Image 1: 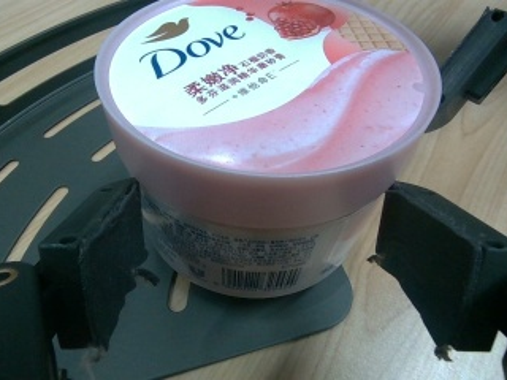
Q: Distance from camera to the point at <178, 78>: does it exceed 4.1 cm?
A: Yes
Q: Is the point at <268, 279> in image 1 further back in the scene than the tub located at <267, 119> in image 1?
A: Yes
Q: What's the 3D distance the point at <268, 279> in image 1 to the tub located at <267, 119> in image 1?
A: approx 4.8 cm
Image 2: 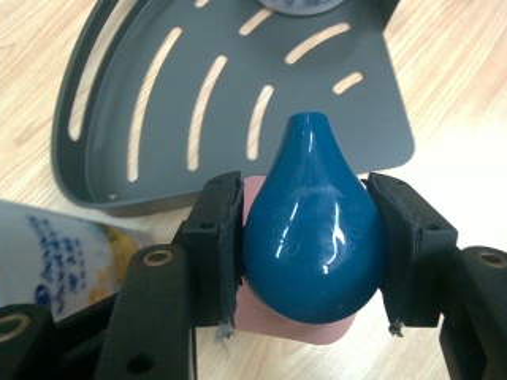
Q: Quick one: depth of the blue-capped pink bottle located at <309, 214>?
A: Roughly 8.7 cm from the viewpoint.
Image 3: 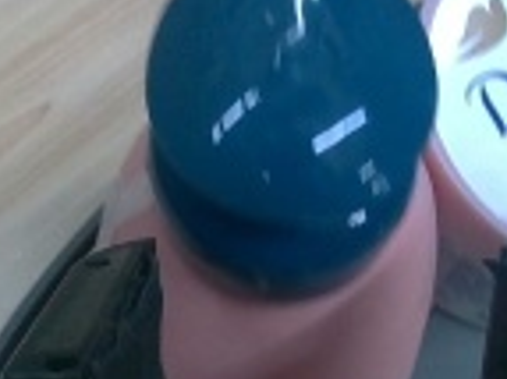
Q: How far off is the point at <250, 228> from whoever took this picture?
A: 9.8 cm or so.
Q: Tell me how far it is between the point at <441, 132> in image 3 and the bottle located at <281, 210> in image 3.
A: I'd say 8.5 cm.
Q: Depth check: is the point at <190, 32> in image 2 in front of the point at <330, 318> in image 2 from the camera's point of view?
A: No
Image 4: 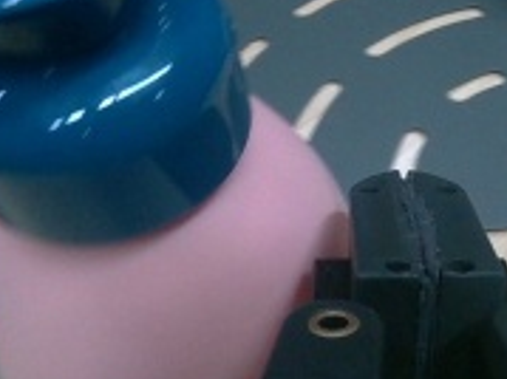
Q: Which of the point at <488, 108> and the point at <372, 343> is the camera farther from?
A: The point at <488, 108> is more distant.
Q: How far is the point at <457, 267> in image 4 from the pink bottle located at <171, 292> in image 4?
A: Best guess: 4.0 cm.
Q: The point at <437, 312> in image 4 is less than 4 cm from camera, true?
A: No
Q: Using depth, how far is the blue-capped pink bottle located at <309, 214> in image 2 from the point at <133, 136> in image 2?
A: My estimate is 18.5 cm.
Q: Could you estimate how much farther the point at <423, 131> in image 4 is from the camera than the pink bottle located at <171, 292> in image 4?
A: 13.6 cm more distance.
